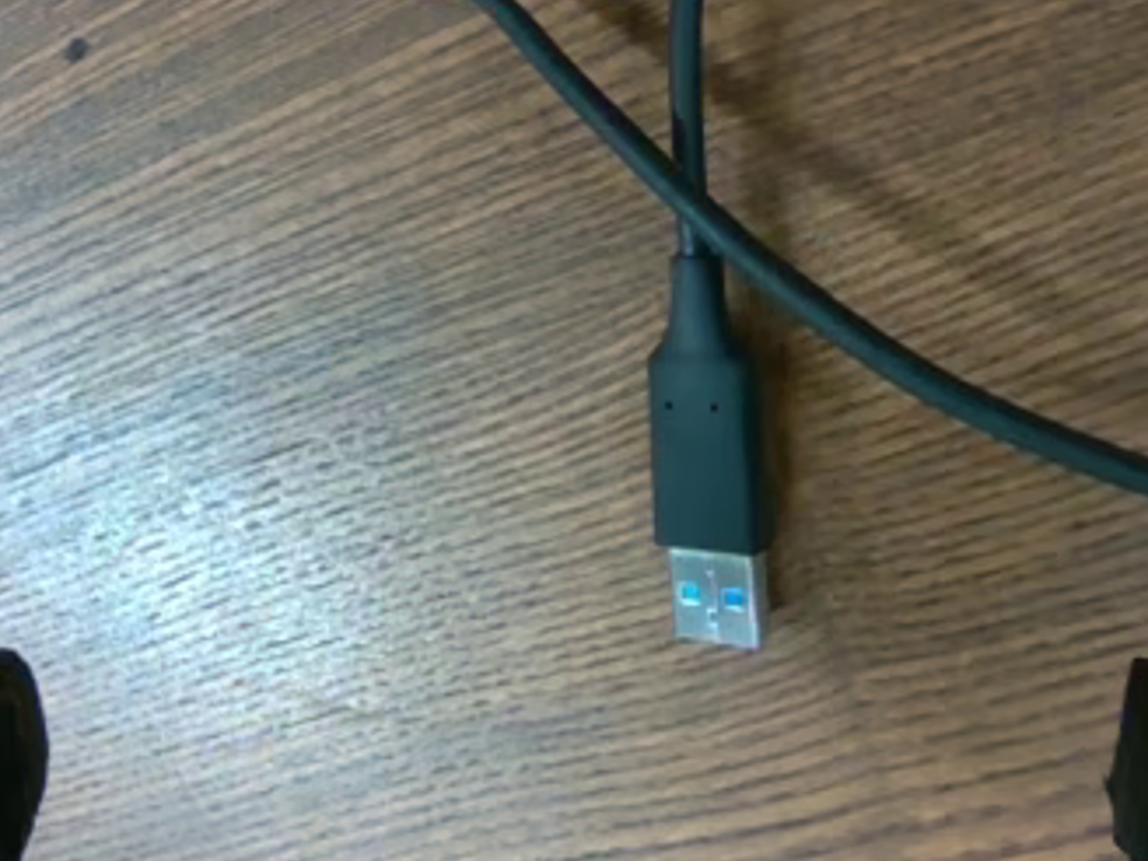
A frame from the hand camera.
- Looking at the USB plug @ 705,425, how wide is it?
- 0.5 inches
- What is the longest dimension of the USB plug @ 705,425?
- About 1.9 inches, I think.
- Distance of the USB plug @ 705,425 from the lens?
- About 5.5 inches from the camera.
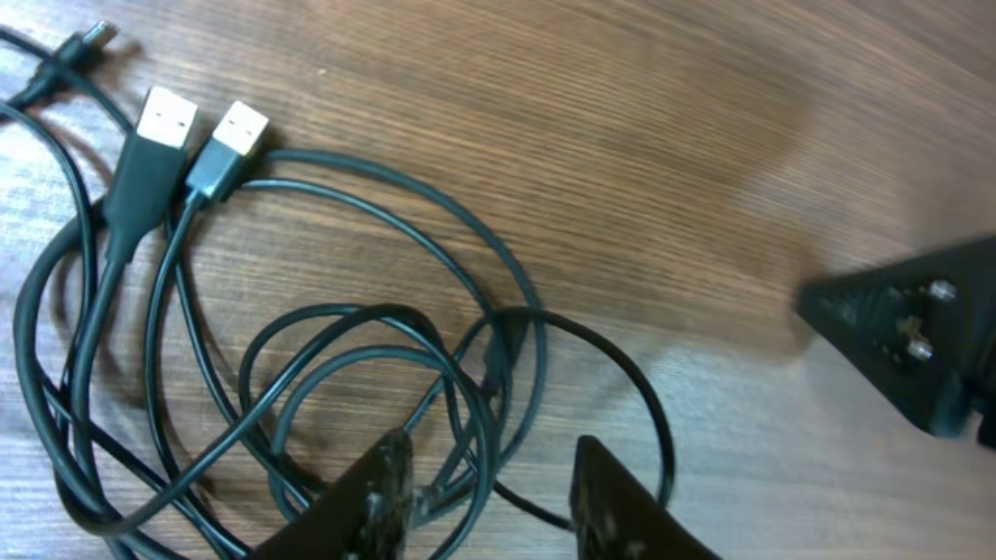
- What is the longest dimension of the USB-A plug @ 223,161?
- About 1.3 inches, I think.
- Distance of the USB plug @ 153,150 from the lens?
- About 5.6 inches from the camera.
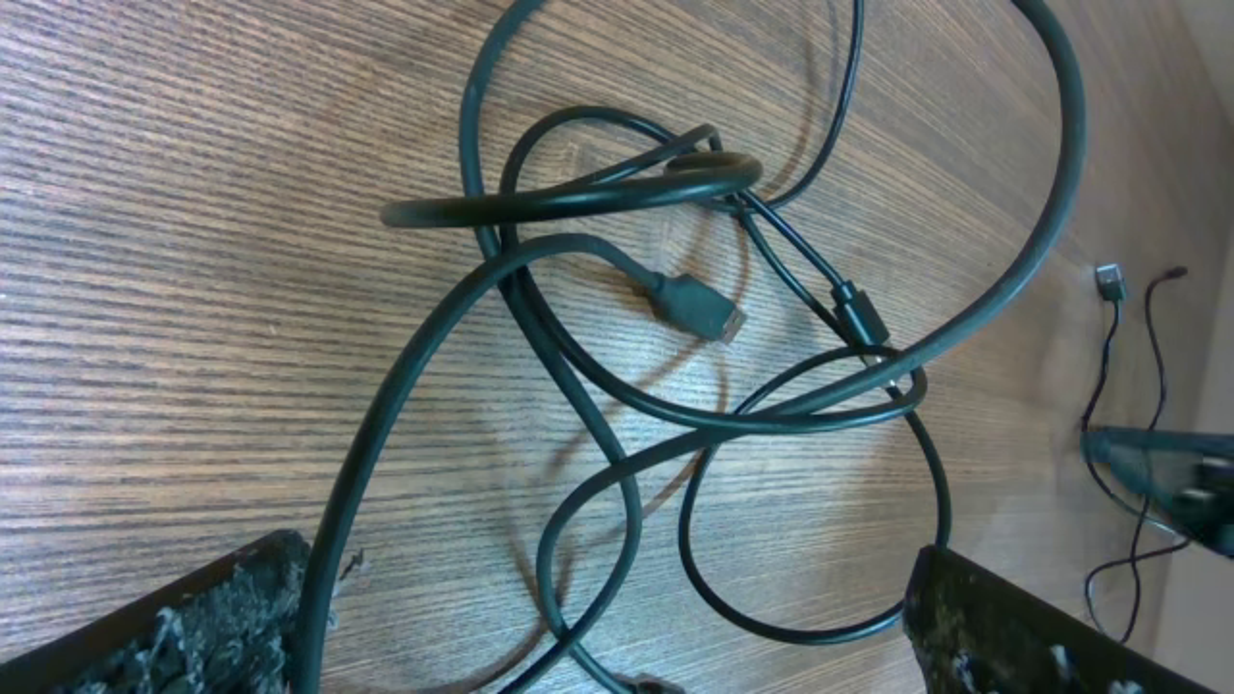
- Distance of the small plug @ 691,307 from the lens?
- About 7.5 inches from the camera.
